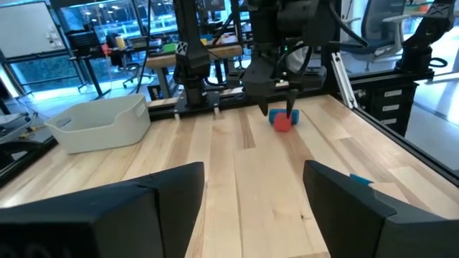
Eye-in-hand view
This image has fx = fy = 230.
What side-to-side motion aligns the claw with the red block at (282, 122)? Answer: 9 cm to the right, roughly.
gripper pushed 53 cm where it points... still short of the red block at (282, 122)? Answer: no
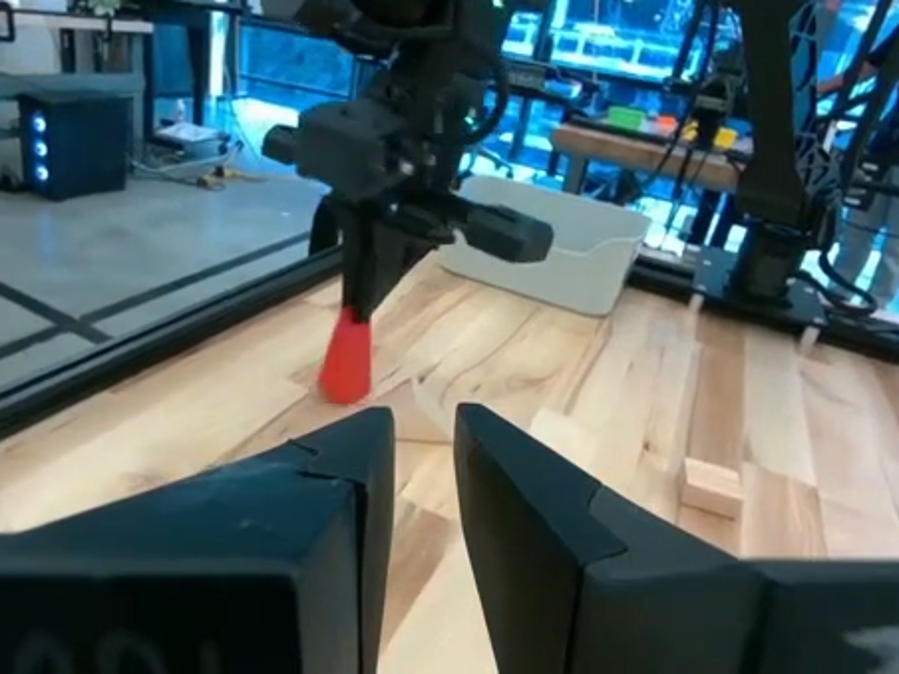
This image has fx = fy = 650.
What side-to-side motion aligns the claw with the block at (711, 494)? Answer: 19 cm to the right, roughly.
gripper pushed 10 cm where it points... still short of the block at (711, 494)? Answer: yes
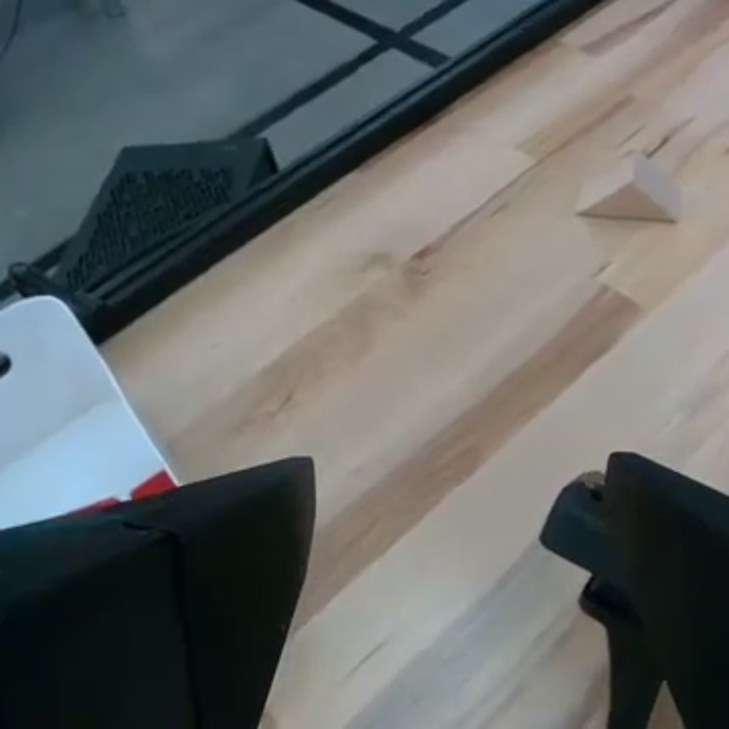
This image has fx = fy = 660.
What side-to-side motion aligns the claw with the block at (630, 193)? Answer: 12 cm to the right, roughly.
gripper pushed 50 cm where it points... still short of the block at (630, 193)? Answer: no
